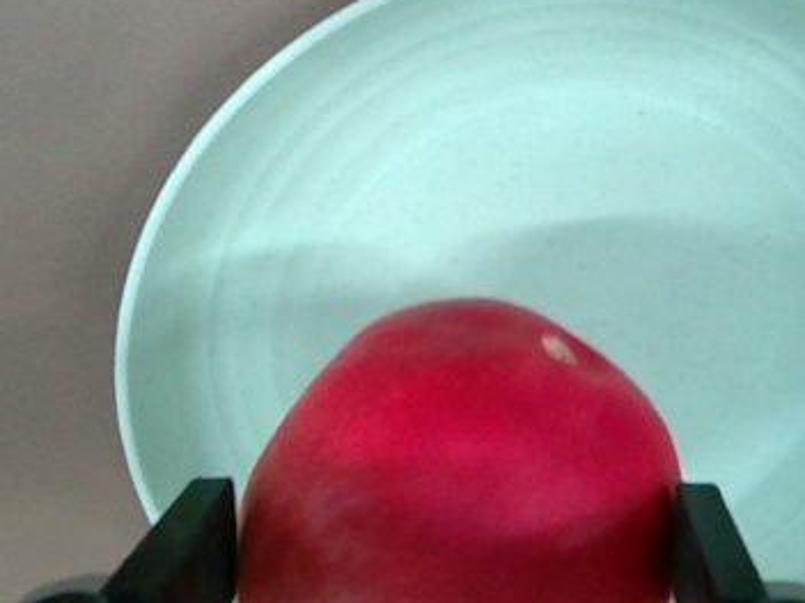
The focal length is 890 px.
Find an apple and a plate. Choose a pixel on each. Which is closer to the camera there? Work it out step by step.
Apple: at (462, 535), depth ≈ 13.3 cm
Plate: at (698, 168), depth ≈ 22.6 cm
Depths: 13.3 < 22.6
Closer: apple
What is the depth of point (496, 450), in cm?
13.7
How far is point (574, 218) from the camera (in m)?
0.227
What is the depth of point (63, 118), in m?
0.214
